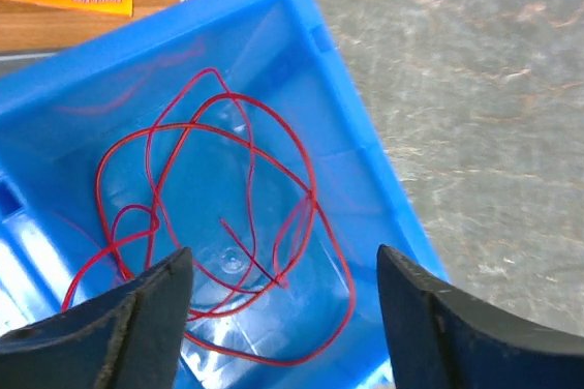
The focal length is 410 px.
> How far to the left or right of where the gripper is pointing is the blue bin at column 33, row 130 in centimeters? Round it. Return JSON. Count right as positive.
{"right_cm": -10}
